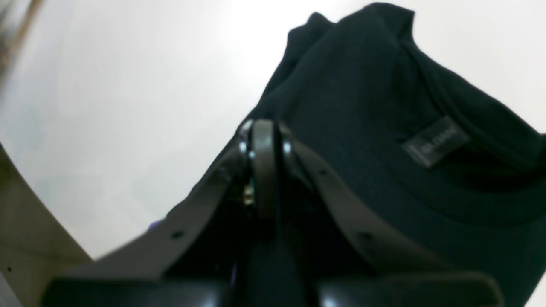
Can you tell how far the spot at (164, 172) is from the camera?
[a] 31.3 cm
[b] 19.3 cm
[b]
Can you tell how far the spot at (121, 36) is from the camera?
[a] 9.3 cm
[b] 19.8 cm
[b]
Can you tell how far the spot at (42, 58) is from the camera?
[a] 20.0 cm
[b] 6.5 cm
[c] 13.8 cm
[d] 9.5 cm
[a]
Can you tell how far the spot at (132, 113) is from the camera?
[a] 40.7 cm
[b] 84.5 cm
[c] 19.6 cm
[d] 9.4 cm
[c]
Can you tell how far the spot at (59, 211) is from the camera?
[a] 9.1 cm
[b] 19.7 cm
[b]
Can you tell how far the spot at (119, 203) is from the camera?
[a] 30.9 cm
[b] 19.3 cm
[b]
